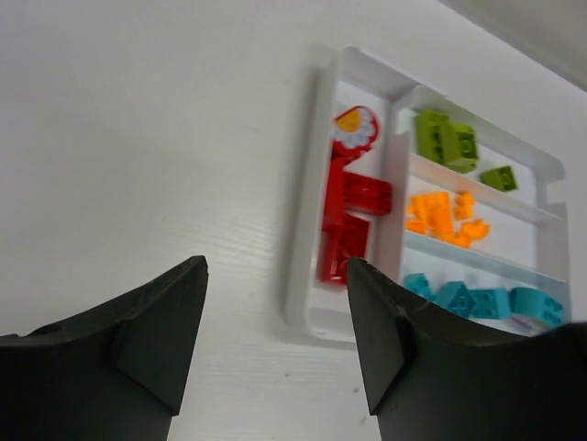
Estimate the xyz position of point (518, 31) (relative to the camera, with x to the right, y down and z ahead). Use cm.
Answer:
(34.3, -29.8, 54.5)

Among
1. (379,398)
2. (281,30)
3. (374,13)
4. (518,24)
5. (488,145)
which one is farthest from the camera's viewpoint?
(518,24)

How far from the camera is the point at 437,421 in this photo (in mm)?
66

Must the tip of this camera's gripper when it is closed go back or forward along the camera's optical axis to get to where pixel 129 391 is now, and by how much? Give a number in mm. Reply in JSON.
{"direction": "back", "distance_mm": 71}

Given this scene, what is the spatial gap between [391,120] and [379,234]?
5.11 inches

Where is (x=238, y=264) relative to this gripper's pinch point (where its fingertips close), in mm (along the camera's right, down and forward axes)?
(-42, 15, 146)

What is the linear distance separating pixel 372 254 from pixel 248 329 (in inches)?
5.54

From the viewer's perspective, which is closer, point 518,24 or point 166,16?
point 166,16

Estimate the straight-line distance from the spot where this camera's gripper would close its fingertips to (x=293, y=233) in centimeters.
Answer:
17.2

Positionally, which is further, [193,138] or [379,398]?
[193,138]

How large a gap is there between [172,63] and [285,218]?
0.162 meters

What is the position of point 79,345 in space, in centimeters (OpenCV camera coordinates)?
(-3.7, 2.0, 6.1)

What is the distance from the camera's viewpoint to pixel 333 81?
324 mm

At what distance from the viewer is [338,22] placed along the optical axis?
391 mm

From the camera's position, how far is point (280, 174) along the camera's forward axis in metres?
0.327

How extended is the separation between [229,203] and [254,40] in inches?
6.42

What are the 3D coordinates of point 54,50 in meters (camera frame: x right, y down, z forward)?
(-0.180, -0.131, 0.265)

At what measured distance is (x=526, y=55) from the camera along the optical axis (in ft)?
1.792

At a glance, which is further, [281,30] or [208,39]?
[281,30]

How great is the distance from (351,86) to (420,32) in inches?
6.09

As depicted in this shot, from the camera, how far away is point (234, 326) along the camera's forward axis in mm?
285

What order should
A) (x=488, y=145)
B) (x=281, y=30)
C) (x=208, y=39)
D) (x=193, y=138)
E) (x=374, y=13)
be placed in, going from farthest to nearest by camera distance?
(x=488, y=145)
(x=374, y=13)
(x=281, y=30)
(x=208, y=39)
(x=193, y=138)

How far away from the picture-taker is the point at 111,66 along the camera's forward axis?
0.280 metres

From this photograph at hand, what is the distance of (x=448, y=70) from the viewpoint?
45.7cm

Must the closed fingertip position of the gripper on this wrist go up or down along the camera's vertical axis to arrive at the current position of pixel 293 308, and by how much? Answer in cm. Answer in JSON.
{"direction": "down", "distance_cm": 5.0}

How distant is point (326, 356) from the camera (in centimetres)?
31.4
